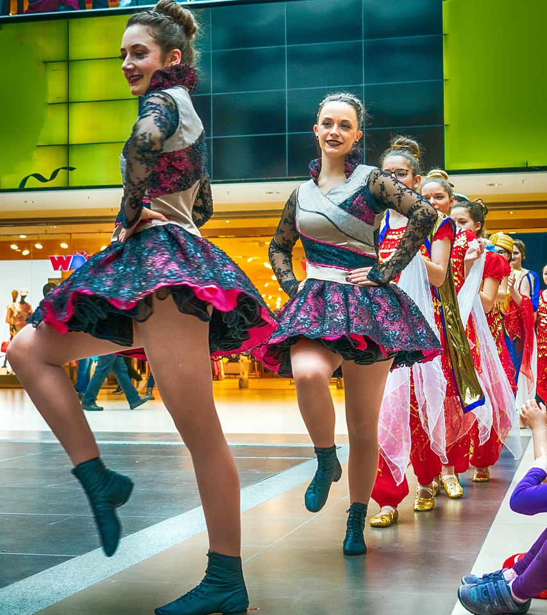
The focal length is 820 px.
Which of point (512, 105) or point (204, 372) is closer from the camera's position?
point (204, 372)

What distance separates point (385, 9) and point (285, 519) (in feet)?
44.6

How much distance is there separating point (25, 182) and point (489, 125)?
9135mm

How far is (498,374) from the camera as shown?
4793 millimetres

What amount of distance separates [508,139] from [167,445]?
10.4 m

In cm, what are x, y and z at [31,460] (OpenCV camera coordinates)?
(-165, 105, 557)

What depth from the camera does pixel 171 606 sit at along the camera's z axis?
84.5 inches

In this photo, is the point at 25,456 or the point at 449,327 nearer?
the point at 449,327

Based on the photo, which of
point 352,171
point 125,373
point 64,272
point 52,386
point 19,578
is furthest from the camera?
point 64,272

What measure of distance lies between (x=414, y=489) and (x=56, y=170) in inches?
538

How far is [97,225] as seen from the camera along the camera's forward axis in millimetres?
18922

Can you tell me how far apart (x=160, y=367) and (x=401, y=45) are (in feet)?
46.8

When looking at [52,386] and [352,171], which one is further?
[352,171]

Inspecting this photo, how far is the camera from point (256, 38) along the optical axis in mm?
15742

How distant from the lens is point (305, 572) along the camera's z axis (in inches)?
104

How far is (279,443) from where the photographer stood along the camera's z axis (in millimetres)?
6504

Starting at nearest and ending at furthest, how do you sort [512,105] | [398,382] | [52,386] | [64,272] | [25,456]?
1. [52,386]
2. [398,382]
3. [25,456]
4. [512,105]
5. [64,272]

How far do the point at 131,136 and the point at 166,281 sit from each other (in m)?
0.38

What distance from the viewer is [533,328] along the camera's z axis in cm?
815

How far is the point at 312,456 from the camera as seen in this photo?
18.7ft

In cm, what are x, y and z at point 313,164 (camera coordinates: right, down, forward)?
(16, -56, 319)

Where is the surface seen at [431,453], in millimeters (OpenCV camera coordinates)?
(778, 723, 4027)

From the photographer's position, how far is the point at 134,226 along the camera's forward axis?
215 centimetres
